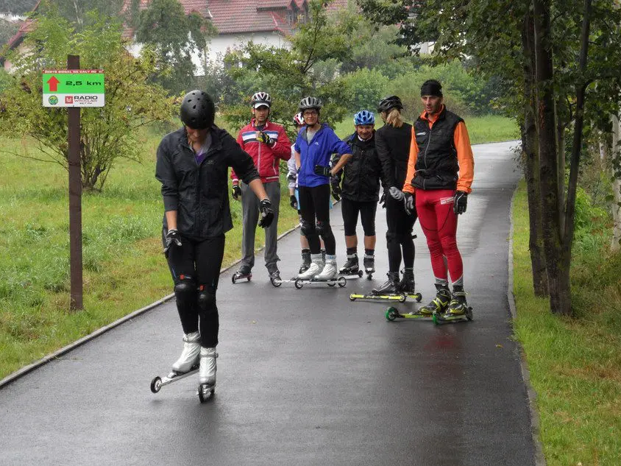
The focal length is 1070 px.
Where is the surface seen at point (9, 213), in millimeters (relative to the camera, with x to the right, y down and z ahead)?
(-5417, -345, 19394)

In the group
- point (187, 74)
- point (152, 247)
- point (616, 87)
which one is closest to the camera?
point (616, 87)

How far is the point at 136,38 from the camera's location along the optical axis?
162ft

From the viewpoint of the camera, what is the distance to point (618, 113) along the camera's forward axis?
33.1ft

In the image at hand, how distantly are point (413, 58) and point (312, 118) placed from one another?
55.4 feet

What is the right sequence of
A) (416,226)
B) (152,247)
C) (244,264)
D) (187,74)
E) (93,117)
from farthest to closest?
1. (187,74)
2. (93,117)
3. (416,226)
4. (152,247)
5. (244,264)

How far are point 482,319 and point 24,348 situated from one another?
412 cm

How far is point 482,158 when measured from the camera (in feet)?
128

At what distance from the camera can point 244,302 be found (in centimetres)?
1107

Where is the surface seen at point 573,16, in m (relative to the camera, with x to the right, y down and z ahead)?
(2.50, -2.06, 10.21)

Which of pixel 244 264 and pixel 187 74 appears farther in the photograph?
pixel 187 74

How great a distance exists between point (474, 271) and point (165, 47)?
38614mm

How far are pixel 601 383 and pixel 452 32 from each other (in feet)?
13.9

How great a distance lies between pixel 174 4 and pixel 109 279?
129ft

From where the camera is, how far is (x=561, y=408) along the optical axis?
665 cm

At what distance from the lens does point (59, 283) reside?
39.8ft

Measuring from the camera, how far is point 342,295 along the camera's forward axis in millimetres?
11546

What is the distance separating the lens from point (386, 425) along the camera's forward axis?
646 centimetres

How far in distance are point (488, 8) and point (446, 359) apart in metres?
3.29

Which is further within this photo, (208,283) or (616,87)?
(616,87)

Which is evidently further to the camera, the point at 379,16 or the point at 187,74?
the point at 187,74

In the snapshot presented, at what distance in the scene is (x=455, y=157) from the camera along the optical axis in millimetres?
9761

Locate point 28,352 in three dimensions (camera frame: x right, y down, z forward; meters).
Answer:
(-2.32, 0.98, 8.84)
